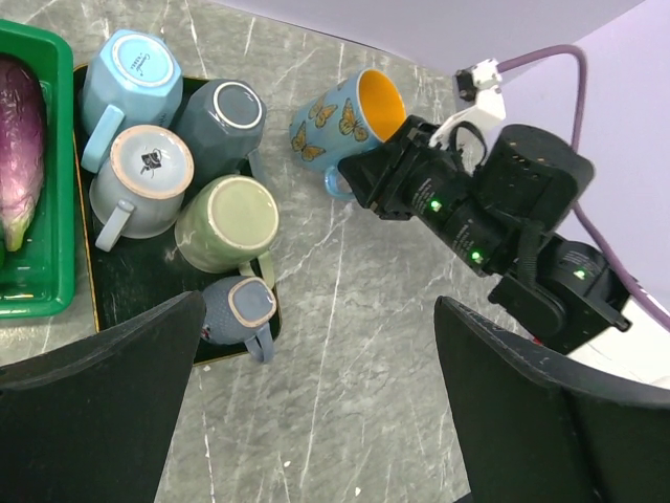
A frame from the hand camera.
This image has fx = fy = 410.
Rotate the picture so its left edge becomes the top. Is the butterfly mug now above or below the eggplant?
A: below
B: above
A
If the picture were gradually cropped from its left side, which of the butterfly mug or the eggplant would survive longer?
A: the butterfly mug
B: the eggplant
A
